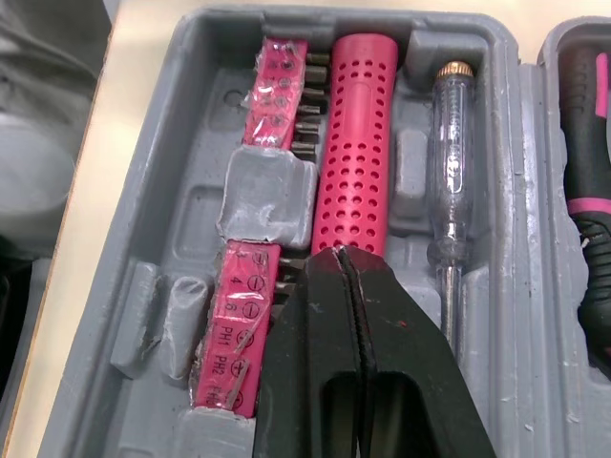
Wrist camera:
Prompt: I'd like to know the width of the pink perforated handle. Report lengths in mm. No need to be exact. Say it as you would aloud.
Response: Nineteen millimetres

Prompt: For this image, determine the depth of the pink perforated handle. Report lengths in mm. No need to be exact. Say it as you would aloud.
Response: One hundred nine millimetres

